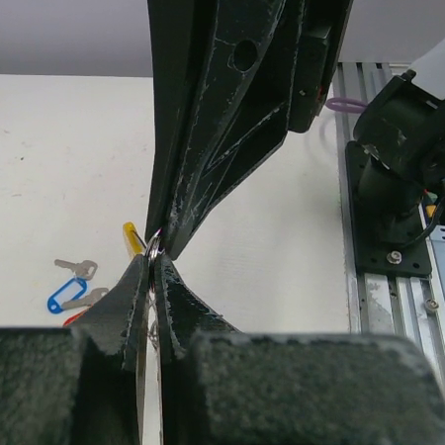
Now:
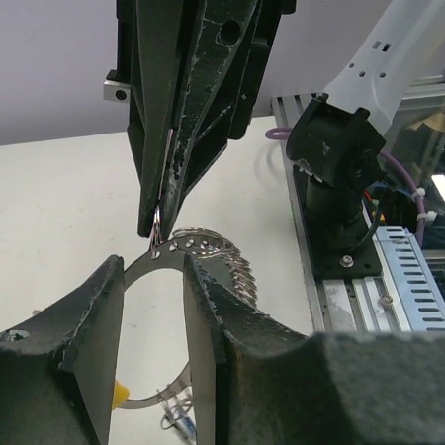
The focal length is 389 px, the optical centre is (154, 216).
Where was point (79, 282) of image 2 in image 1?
[105, 236]
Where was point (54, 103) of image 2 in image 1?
[93, 35]
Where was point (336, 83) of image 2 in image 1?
[428, 59]
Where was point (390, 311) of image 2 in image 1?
[433, 317]
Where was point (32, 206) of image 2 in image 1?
[60, 146]
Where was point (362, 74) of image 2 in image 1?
out of view
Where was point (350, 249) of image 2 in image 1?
[401, 245]
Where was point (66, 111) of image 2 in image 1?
[104, 46]
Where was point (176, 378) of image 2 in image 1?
hidden
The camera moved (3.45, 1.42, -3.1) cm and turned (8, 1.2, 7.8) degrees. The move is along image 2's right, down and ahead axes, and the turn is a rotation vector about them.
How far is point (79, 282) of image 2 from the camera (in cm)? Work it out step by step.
Same point in image 1: (105, 236)
Lens distortion: small
Corrected for the turn = (105, 236) rotated by (-8, -1.2, -7.8) degrees = (103, 298)
Parallax in x = 103 - 79 = 24 px
Pixels from centre = 103 - 154 = -51 px
Depth = (focal length * move right - pixels from centre * move ahead) / parallax = (389 * 3.45 - (-51) * (-3.1)) / 24 = (1342.05 - 158.1) / 24 = 1183.95 / 24 = 49.3 cm
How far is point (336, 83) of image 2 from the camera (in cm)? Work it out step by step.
Same point in image 1: (428, 59)
Lens distortion: too large to triangulate
Estimated depth ≈ 39.4 cm
